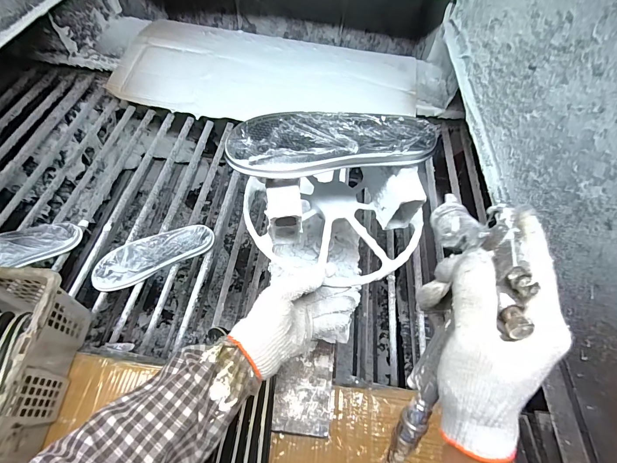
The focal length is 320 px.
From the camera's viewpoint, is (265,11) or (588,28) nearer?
(588,28)

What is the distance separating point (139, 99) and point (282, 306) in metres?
0.934

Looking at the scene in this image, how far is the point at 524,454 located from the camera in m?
0.556

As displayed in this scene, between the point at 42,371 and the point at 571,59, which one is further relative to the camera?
the point at 571,59

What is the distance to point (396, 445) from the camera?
0.904ft

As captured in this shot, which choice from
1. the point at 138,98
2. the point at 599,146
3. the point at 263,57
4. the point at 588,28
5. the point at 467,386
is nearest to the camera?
the point at 467,386

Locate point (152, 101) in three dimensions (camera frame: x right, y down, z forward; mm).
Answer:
(-489, -407, 987)

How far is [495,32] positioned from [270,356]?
0.945 m

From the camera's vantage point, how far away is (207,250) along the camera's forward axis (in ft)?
2.509

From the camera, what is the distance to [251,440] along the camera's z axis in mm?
472

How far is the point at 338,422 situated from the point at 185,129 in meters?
0.898

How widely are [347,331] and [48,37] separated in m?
1.294

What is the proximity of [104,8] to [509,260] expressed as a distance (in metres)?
1.527

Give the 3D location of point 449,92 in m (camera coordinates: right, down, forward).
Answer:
(0.470, -0.461, 1.048)

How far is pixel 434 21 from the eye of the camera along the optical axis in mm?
1392

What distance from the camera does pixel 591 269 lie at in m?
0.465

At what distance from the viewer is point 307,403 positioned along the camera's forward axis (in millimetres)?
552

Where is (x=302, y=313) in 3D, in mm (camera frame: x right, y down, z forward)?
(-8, 109, 416)

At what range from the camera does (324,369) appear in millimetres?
582

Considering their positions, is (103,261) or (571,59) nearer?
(571,59)

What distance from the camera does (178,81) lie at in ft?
3.358

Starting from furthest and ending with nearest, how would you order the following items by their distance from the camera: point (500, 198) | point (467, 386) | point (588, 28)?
point (500, 198) → point (588, 28) → point (467, 386)

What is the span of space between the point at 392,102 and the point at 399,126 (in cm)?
70.7
